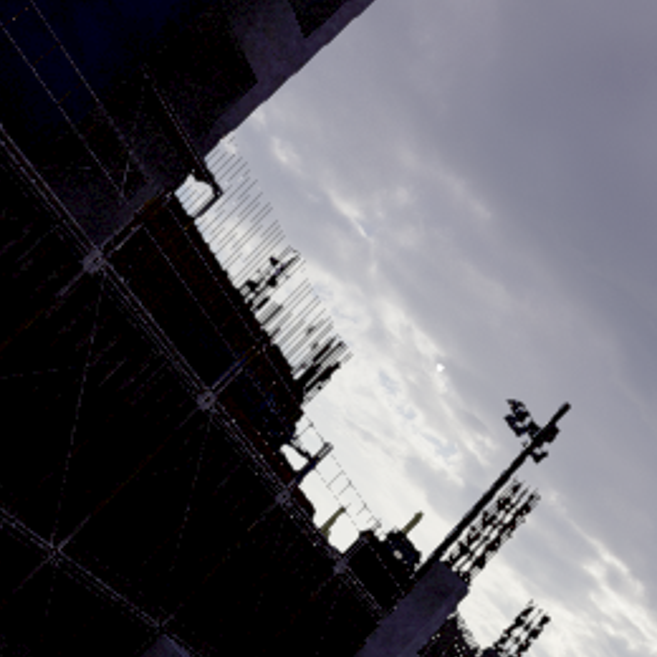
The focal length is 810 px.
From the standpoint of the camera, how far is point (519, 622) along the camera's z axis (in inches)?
784

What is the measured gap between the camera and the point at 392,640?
15.1m

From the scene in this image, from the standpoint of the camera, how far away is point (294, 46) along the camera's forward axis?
837 inches

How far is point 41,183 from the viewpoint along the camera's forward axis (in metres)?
10.9

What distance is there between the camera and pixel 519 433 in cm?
3312
